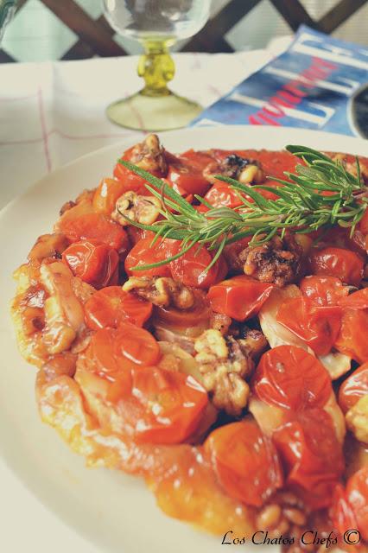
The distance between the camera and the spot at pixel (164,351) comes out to 417 mm.
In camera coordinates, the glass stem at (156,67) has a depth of 637 mm.
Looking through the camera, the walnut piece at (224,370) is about 410 mm away.
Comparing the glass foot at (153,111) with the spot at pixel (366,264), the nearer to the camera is the spot at pixel (366,264).
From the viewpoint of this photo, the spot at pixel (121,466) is 394 mm away.
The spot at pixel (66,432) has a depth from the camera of 402 mm.
